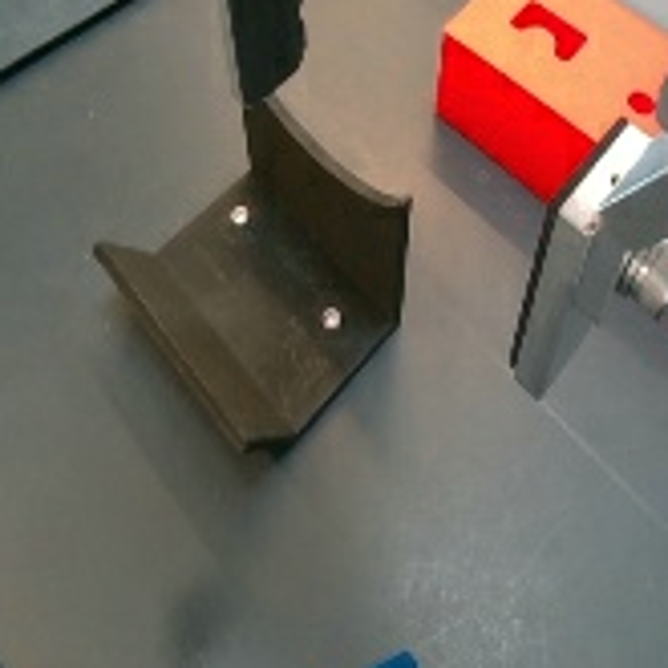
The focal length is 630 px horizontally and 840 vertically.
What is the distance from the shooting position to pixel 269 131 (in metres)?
0.34

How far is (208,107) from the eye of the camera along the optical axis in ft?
1.37

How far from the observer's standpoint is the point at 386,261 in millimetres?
313

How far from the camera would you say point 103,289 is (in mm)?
358

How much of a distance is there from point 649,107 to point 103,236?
32.0cm

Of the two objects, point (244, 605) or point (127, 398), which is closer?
point (244, 605)

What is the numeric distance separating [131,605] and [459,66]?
28.4 centimetres

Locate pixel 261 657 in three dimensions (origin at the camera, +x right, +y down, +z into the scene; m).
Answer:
(-0.031, 0.104, 0.274)

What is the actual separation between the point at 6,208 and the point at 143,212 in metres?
0.08

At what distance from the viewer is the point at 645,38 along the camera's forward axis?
36.5cm

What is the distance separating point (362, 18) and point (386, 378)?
0.749 feet

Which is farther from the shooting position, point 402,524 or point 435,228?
point 435,228

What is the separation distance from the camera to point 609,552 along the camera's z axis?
0.945ft

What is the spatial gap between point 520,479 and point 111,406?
206 mm

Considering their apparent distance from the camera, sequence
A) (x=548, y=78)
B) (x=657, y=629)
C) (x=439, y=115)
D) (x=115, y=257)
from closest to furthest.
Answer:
(x=657, y=629) → (x=115, y=257) → (x=548, y=78) → (x=439, y=115)

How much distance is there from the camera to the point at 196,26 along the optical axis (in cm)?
45.5

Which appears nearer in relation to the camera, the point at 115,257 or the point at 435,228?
the point at 115,257

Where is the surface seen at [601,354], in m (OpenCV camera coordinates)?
(0.143, 0.008, 0.332)

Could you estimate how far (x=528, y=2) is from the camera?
0.38 meters

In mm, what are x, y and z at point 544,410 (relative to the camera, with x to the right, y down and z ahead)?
(108, 29, 320)

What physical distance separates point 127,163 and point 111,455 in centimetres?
15.1

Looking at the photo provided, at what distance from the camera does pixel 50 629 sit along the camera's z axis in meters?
0.28

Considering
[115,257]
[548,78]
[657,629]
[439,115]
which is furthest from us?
[439,115]
